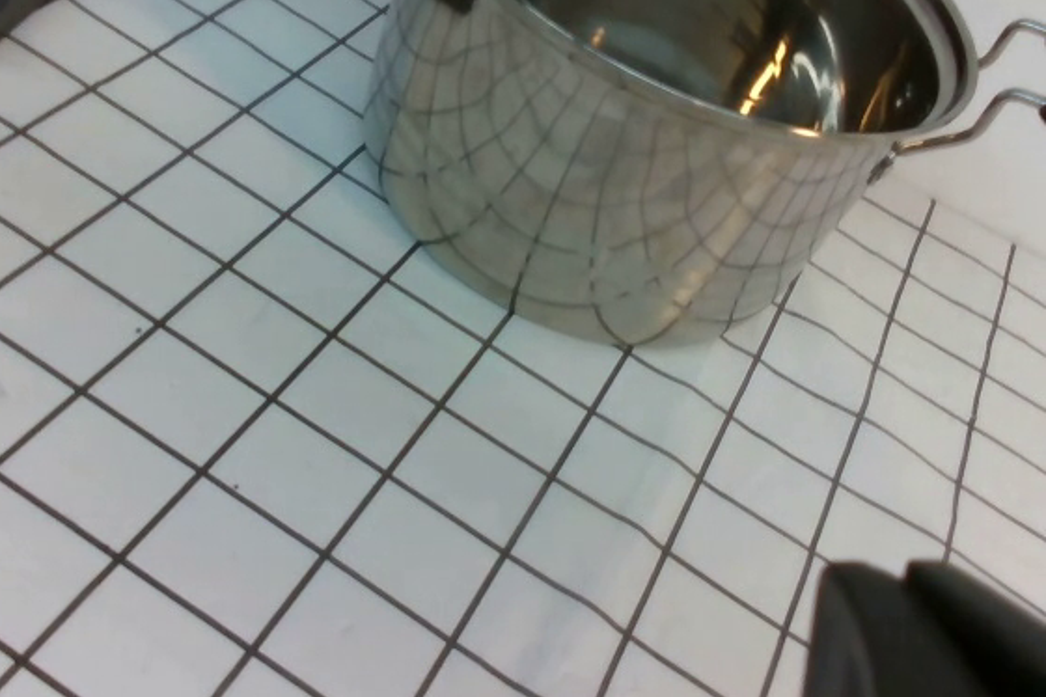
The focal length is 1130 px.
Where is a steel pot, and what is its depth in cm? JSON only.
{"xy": [636, 150], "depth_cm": 38.3}
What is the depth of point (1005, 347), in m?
0.55
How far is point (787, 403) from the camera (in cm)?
48.1
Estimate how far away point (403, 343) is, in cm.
43.5
